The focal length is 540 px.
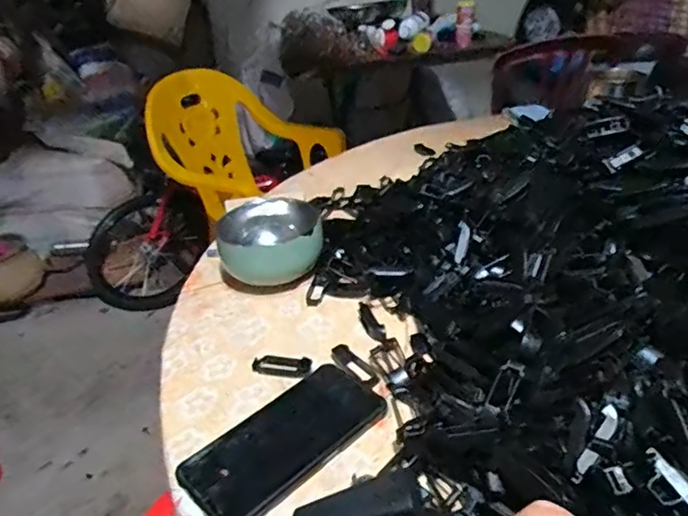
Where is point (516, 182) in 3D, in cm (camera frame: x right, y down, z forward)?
(18.1, -8.0, 58.4)

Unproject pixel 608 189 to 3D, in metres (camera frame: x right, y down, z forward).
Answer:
(0.238, -0.062, 0.507)

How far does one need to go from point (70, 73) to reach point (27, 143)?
1.083 ft

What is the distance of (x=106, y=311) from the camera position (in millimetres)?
1990

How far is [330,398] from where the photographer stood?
0.461 metres

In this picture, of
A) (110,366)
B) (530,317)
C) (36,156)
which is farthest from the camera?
(36,156)

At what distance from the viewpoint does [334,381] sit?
48.0 cm

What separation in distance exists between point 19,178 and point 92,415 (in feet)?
3.552

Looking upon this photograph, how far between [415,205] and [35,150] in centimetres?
198.2

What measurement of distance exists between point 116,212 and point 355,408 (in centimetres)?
200.5

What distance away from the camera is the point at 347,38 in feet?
6.736

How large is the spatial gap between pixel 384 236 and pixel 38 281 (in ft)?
6.141

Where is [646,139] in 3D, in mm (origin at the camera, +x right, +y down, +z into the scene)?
(295, -116, 551)

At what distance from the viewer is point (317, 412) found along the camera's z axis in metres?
0.449

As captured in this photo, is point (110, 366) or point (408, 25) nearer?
point (110, 366)

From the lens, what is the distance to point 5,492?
4.332 ft

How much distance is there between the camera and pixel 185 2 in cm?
262.0

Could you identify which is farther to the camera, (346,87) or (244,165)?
(346,87)

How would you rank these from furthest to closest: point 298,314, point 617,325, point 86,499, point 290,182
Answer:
point 86,499, point 290,182, point 298,314, point 617,325

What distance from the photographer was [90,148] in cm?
213.5

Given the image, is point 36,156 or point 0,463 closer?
point 0,463

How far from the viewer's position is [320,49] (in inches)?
80.08

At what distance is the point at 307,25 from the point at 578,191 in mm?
1733
